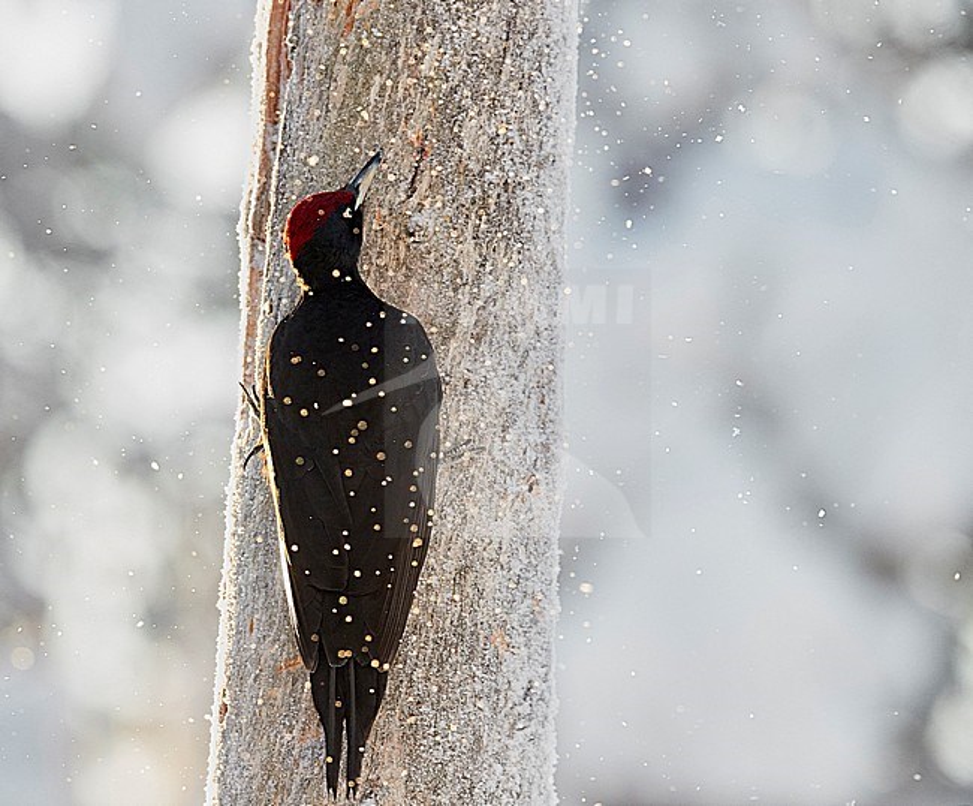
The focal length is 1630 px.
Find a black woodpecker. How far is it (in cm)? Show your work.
Position in the image: (349, 468)
Endpoints: (354, 791), (371, 158)
Span in the image = sqrt((371 - 354)^2 + (791 - 158)^2) = 633 px
Actual span ≈ 45.5 cm
Depth = focal length * actual span / span in the image = 1630 * 45.5 / 633 = 117.2 cm
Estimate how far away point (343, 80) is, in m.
1.295
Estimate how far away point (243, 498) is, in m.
1.309
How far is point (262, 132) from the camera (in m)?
1.407
